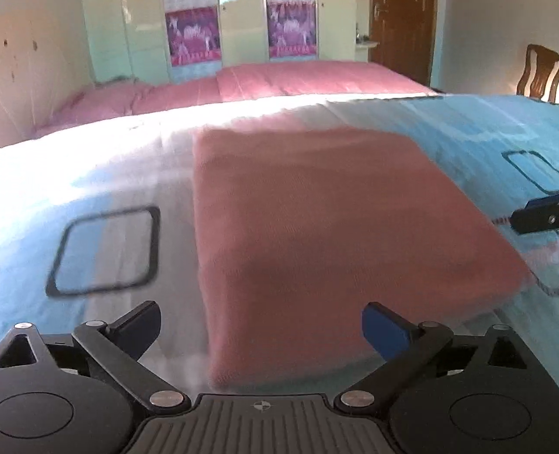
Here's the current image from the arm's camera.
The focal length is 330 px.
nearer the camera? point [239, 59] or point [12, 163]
It looks like point [12, 163] is nearer.

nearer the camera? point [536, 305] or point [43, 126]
It looks like point [536, 305] is nearer.

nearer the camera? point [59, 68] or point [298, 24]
It looks like point [59, 68] is nearer.

